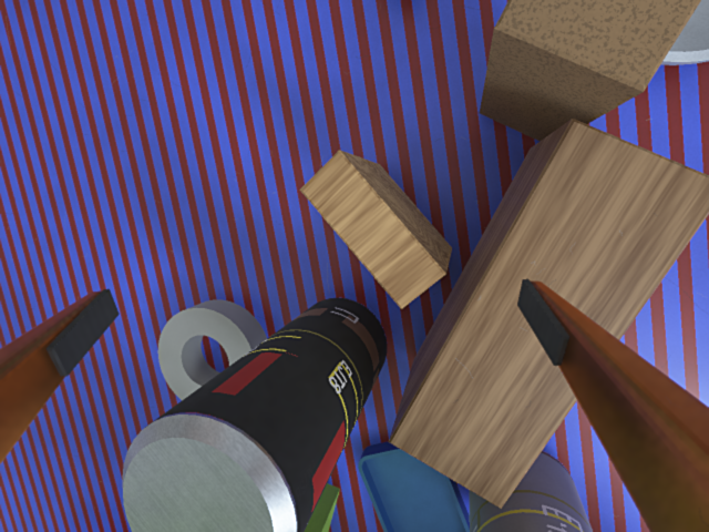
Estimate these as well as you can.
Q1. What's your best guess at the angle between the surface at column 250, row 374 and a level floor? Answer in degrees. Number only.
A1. 90

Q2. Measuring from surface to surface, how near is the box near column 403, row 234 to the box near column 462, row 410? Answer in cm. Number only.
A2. 1.0

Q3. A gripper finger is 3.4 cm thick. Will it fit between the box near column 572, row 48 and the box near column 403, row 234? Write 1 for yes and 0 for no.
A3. 1

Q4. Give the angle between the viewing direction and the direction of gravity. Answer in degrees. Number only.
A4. 18

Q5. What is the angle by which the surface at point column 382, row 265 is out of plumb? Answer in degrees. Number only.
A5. 90

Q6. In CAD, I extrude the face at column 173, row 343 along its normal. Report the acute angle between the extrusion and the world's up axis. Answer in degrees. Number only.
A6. 0

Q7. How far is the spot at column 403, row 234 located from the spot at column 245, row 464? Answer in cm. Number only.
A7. 8.4

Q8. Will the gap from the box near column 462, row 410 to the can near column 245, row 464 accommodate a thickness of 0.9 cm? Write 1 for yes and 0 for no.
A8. 1

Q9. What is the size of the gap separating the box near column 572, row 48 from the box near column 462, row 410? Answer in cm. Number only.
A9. 0.4

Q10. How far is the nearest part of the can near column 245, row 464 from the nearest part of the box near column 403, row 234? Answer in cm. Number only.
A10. 3.4

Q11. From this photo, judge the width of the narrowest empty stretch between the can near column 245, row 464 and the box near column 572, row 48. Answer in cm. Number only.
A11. 11.2

